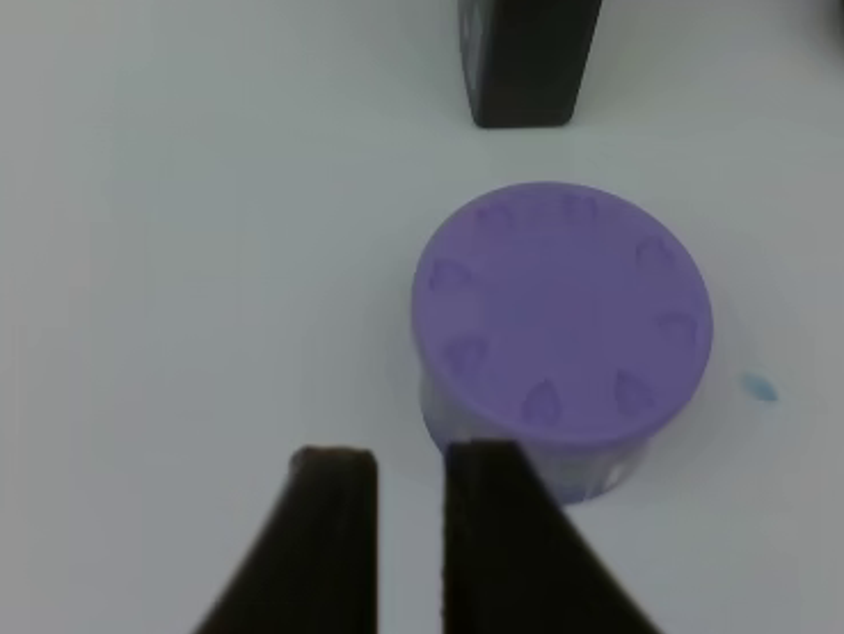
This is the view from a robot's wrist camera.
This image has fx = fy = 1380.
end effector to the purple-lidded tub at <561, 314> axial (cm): 20.4
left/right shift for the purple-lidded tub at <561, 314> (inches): 1.8 to the right
